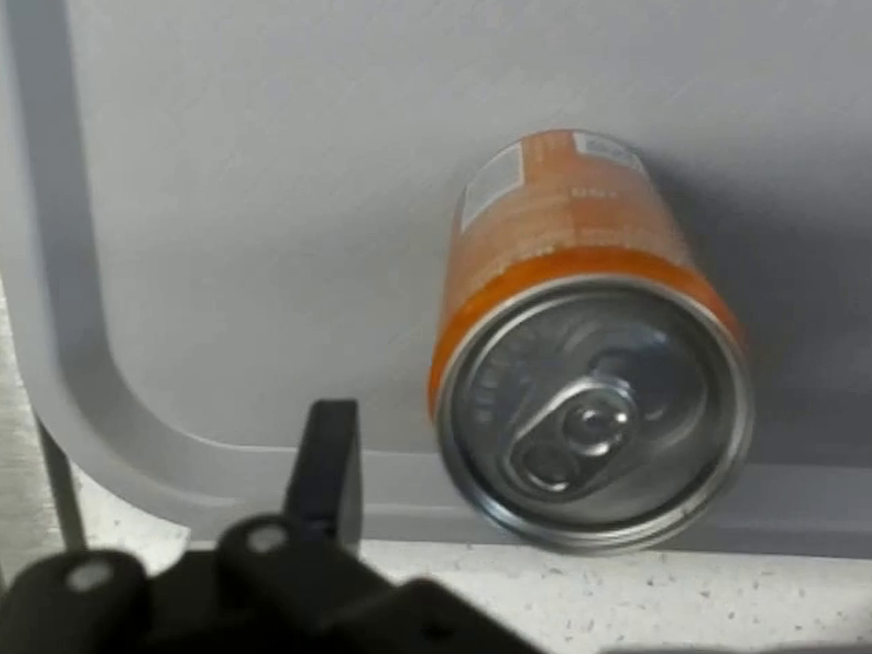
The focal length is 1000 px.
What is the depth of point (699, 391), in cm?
16.7
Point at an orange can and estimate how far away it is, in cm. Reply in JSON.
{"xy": [587, 385], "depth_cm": 16.6}
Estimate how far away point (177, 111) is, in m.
0.257
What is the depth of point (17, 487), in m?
0.301
